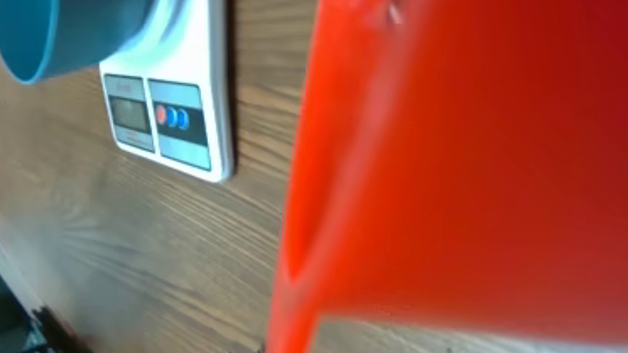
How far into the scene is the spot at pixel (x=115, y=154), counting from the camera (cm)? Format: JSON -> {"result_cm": 48.1}
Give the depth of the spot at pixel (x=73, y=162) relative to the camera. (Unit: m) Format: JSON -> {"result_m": 0.572}
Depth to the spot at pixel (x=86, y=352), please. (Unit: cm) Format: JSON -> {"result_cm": 64.0}
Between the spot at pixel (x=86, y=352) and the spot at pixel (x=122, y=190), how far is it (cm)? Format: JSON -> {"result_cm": 27.7}
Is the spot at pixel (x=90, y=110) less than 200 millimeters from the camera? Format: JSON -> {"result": false}
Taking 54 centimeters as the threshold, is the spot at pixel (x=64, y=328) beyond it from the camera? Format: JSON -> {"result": true}
